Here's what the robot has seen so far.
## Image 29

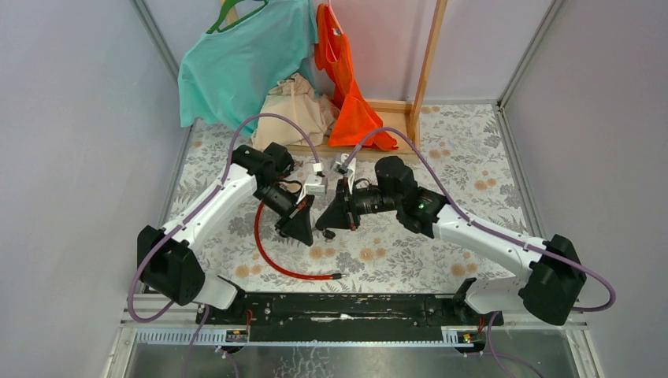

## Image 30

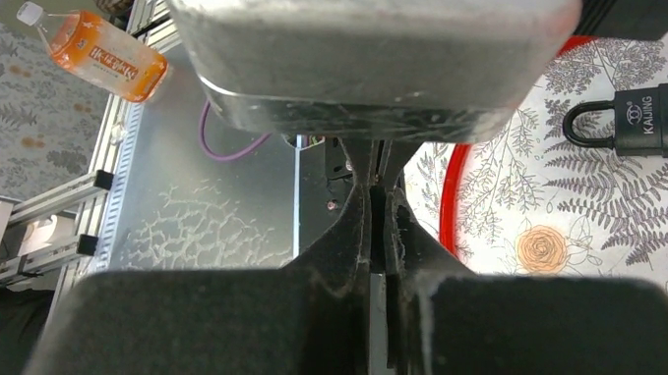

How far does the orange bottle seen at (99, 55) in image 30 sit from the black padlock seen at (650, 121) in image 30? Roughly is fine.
About 72 cm.
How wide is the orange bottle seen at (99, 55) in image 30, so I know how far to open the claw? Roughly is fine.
About 10 cm.
